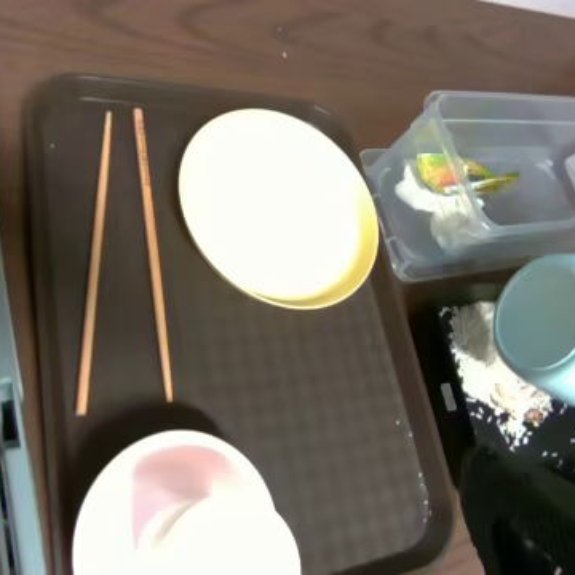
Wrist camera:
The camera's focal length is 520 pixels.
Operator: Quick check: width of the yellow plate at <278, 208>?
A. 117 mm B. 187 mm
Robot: B. 187 mm
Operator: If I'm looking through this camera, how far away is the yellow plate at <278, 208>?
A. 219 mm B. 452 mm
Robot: B. 452 mm
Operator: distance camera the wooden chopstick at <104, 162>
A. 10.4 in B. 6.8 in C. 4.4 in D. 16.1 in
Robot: D. 16.1 in
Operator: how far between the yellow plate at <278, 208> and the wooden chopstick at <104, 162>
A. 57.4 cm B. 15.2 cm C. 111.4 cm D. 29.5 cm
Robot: B. 15.2 cm
